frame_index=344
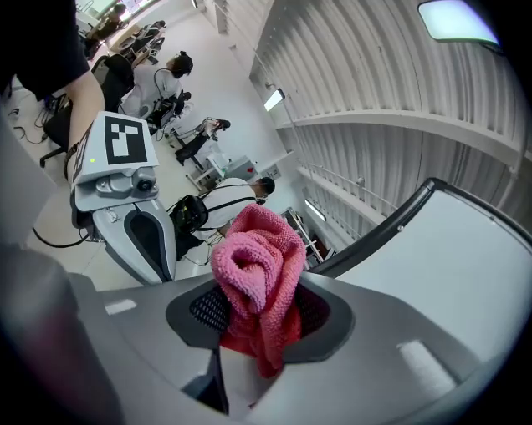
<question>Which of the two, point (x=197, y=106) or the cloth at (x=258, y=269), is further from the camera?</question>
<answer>point (x=197, y=106)</answer>
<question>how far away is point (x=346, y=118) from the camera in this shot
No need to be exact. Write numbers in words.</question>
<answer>one hundred ten centimetres</answer>
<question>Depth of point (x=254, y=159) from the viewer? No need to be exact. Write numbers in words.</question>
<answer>three hundred thirty-seven centimetres</answer>
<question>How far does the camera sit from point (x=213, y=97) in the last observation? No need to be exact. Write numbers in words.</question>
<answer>two hundred thirty-one centimetres</answer>
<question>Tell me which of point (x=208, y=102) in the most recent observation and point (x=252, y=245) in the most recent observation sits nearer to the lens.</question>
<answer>point (x=252, y=245) in the most recent observation</answer>
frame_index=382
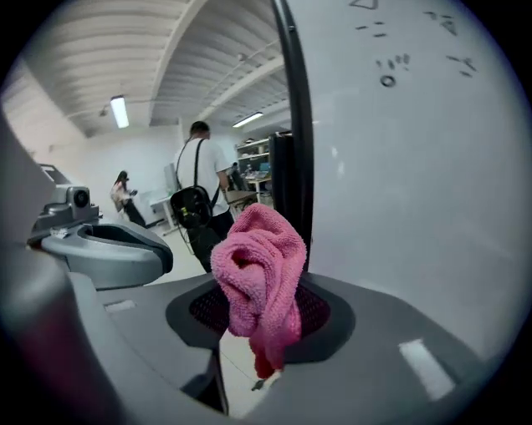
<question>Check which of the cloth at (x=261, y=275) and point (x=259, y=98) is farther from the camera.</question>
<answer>point (x=259, y=98)</answer>
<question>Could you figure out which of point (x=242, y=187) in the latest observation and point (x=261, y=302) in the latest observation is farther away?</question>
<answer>point (x=242, y=187) in the latest observation</answer>
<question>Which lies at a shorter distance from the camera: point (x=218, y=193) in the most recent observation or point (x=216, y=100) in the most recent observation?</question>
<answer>point (x=218, y=193) in the most recent observation</answer>
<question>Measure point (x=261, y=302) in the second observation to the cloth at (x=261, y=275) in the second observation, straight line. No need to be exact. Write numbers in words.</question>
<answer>two centimetres</answer>
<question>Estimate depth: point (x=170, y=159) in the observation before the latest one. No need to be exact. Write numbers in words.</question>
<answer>two hundred thirty-one centimetres</answer>
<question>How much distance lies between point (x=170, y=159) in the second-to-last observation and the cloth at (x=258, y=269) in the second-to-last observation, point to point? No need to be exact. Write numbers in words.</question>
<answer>three hundred thirty-three centimetres</answer>
